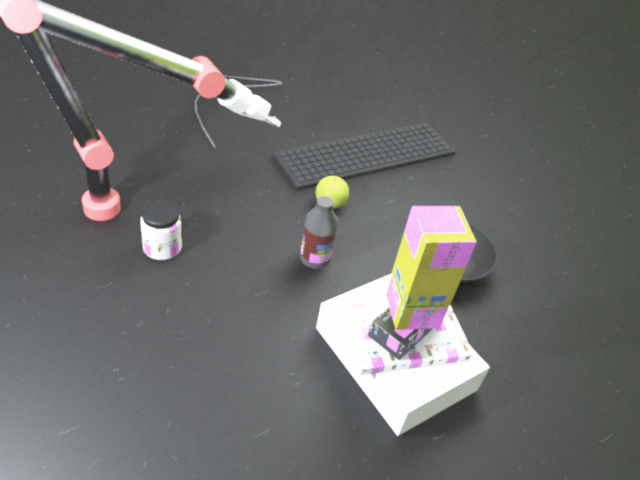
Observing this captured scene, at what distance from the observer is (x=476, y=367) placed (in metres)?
1.03

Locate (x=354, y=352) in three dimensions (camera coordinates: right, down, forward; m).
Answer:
(0.055, 0.180, 1.019)

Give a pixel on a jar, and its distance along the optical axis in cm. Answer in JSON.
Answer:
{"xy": [161, 230], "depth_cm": 114.6}

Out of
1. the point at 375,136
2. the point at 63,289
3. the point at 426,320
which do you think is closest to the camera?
the point at 426,320

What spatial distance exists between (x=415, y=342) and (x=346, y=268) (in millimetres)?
277

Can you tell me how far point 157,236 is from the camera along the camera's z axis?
1.15 metres

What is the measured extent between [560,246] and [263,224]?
0.64 meters

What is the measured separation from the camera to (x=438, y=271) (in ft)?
2.97

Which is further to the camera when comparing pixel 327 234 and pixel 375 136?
pixel 375 136

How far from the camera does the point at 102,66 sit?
5.420 feet

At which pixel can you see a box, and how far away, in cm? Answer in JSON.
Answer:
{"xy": [429, 266], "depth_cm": 89.4}

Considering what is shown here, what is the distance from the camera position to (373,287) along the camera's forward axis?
112.7cm

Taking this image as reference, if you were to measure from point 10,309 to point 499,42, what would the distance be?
1.66m

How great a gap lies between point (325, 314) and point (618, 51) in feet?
5.33

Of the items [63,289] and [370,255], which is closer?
[63,289]

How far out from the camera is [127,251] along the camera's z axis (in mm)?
1205

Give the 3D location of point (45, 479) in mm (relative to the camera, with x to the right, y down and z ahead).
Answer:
(-380, 332, 883)

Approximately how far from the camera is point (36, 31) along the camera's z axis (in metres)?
0.96

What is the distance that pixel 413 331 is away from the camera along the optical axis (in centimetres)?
99.4
